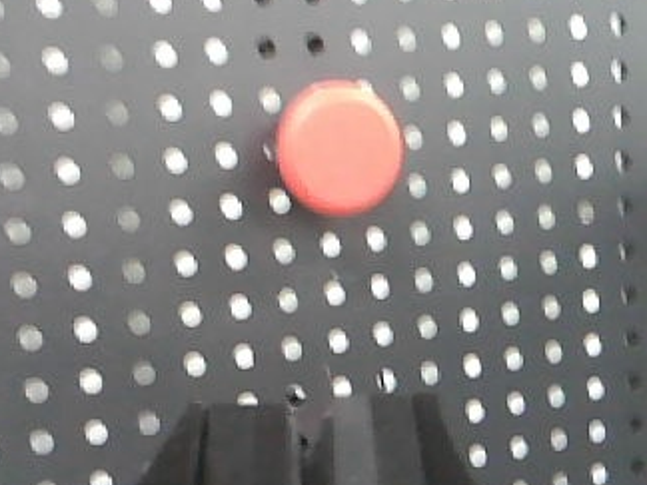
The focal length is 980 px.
Operator: Determine the distance from the surface at 244,288 to the surface at 632,286.
Robot: roughly 5.6 inches
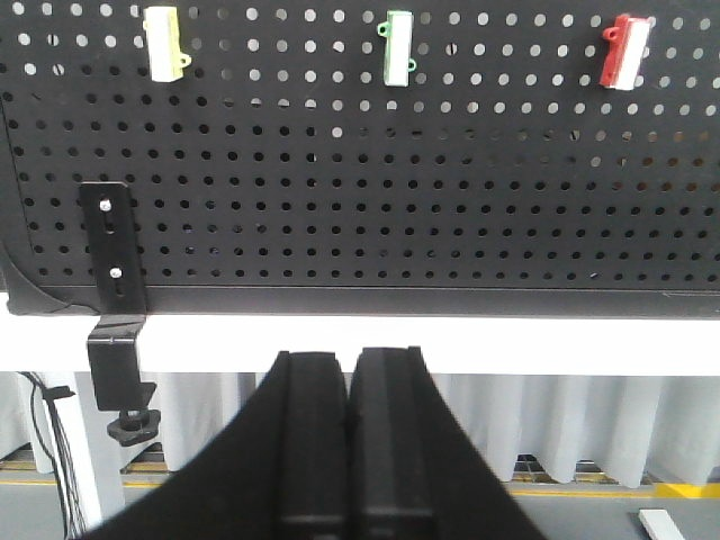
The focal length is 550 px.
Operator: Determine the distance from the surface at 122,183 to the surface at 612,294.
Robot: roughly 13.0 inches
